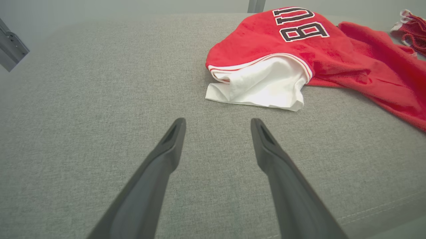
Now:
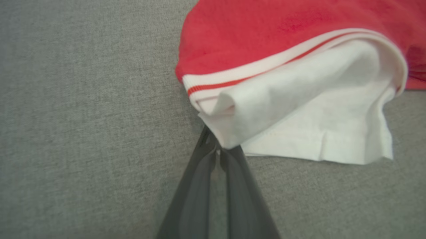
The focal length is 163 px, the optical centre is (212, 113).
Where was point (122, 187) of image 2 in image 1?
[175, 109]
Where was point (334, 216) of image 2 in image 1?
[274, 133]
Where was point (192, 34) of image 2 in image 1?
[211, 54]
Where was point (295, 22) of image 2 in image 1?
[254, 52]
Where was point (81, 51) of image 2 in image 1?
[160, 62]
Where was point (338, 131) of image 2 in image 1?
[277, 98]
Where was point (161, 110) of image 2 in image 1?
[194, 85]
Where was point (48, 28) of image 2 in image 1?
[144, 53]
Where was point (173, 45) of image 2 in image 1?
[201, 63]
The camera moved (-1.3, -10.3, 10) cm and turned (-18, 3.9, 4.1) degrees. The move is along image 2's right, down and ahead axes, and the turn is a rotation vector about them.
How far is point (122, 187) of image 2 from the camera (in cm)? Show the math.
Same point in image 1: (175, 109)
Lens distortion: small
With the camera's turn undone = (175, 109) rotated by (18, -3.9, -4.1) degrees = (158, 58)
Parallax in y = 58 - 187 = -129 px
Pixels from centre = 58 - 113 = -55 px
Depth = (focal length × move down - pixels from centre × move ahead) / parallax = (163 × (-10.3) - (-55) × 10) / (-129) = (-1678.9 - (-550)) / (-129) = -1128.9 / (-129) = 8.8 cm
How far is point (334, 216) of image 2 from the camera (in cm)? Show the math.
Same point in image 1: (274, 133)
Lens distortion: too large to triangulate
Estimated depth ≈ 9.3 cm
